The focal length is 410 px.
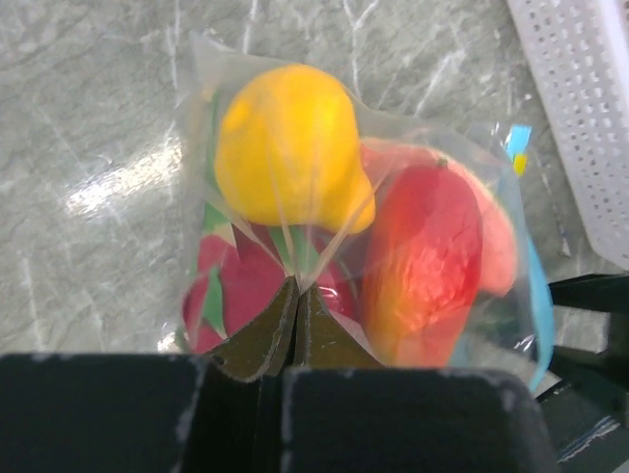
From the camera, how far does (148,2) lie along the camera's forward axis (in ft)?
0.825

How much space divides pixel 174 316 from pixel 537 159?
314mm

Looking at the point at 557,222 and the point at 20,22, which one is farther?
the point at 557,222

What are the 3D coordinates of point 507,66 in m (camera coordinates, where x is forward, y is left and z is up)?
(0.320, -0.154, 0.136)

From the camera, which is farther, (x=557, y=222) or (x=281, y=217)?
(x=557, y=222)

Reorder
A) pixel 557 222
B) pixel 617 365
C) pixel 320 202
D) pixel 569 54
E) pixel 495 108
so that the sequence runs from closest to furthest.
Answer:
pixel 320 202
pixel 617 365
pixel 569 54
pixel 495 108
pixel 557 222

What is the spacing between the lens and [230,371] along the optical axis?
0.228ft

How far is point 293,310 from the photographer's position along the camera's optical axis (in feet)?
0.366

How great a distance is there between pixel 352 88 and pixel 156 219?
0.536ft

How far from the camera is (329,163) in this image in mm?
173

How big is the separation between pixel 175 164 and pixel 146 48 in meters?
0.073

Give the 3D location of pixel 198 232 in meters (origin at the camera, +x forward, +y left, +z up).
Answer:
(0.276, 0.078, 0.003)

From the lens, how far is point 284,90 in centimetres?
18.1

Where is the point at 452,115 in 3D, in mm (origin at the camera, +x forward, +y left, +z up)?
(313, -107, 93)

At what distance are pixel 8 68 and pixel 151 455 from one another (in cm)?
29.0

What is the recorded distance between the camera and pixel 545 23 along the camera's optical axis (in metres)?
0.276

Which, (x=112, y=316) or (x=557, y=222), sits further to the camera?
(x=557, y=222)

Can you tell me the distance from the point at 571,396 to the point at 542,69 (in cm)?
29.8

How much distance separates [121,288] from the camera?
0.268 meters

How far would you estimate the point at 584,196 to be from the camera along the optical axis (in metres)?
0.329

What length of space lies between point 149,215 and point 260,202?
0.121 meters

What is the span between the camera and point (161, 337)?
10.97 inches

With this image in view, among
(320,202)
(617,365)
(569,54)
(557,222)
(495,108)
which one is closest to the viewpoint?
(320,202)
